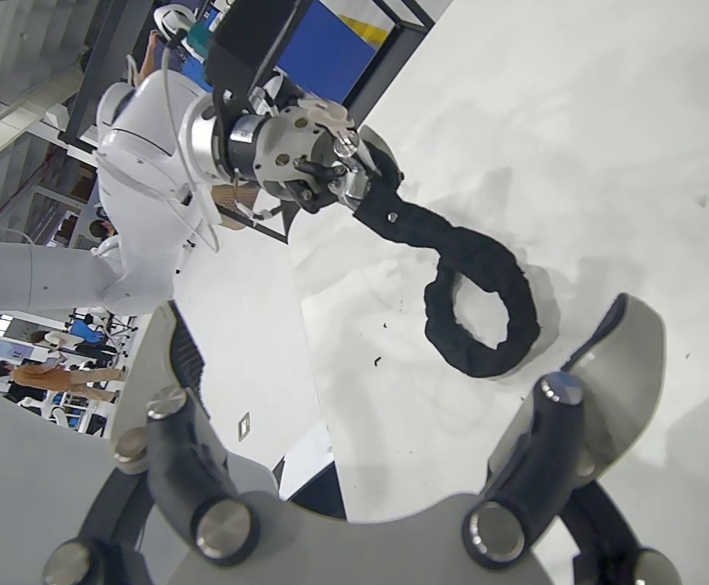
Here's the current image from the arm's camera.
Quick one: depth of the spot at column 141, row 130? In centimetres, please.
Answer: 31.4
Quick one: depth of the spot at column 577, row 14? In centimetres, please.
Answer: 34.8
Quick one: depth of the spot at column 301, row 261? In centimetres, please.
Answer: 65.0
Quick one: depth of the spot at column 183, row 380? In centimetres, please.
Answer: 9.6
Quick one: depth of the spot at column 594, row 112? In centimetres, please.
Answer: 30.1
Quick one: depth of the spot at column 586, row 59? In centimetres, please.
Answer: 32.4
